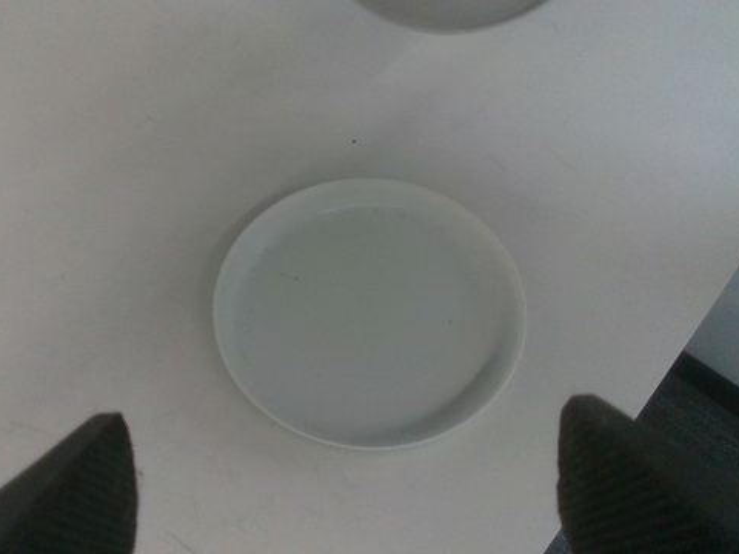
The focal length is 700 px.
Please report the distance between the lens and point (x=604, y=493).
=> Around 104 mm.
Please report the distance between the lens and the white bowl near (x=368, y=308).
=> Around 443 mm.
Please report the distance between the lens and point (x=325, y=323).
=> Around 434 mm.
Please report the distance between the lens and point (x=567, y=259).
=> Around 482 mm.
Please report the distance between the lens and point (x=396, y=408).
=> Around 404 mm.
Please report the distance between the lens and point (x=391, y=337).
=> Around 431 mm.
